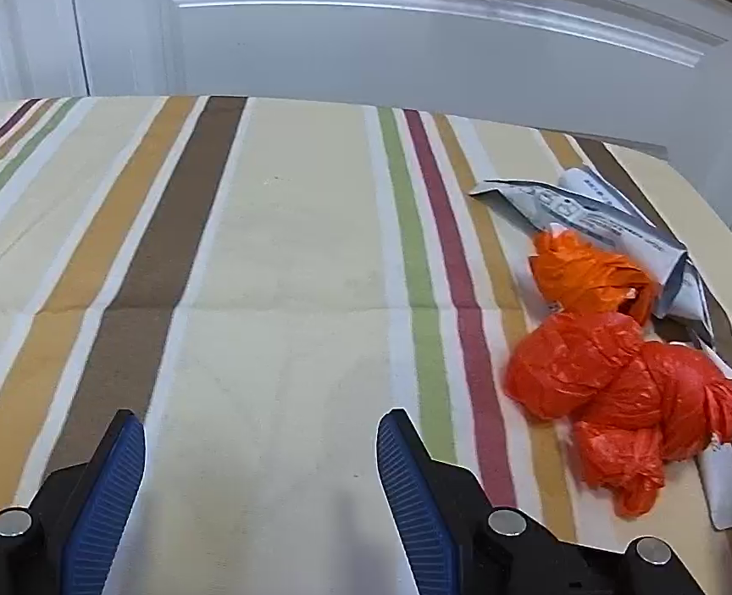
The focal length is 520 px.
**please estimate depth for point [67, 59]**
about 38.7 cm

**Is the red bag near [626, 398] or is point [654, 111] the farther one from the camera?**
point [654, 111]

**Could you estimate how far point [113, 138] is from the camera?**
about 30.4 cm

